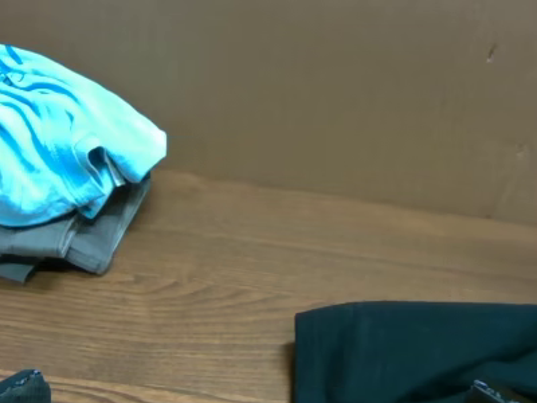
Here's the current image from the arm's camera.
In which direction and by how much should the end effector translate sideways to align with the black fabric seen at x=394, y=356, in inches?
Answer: Something like 3.7 inches to the right.
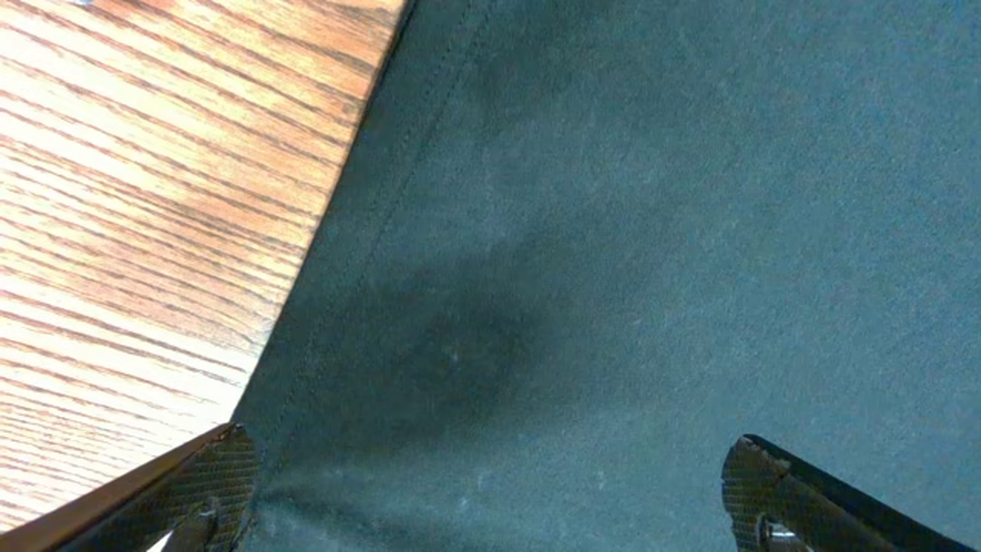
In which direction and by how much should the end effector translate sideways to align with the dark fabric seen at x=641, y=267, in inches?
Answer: Something like 2.0 inches to the right.
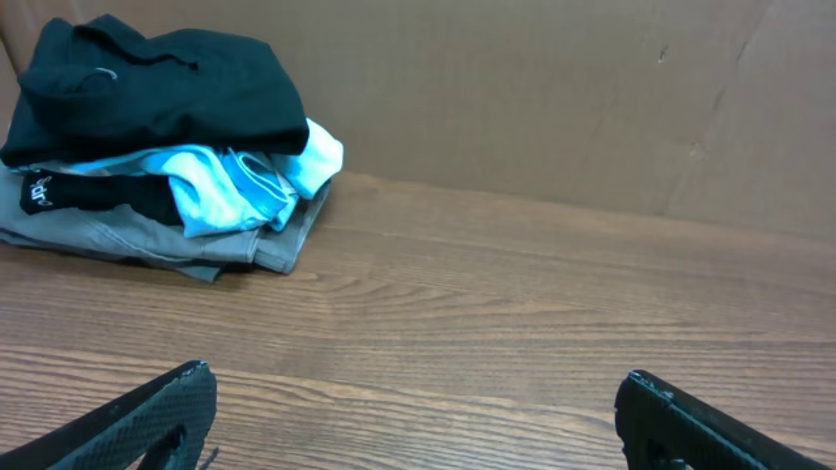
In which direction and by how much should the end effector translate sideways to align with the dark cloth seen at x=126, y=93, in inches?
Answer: Something like 8.7 inches to the left.
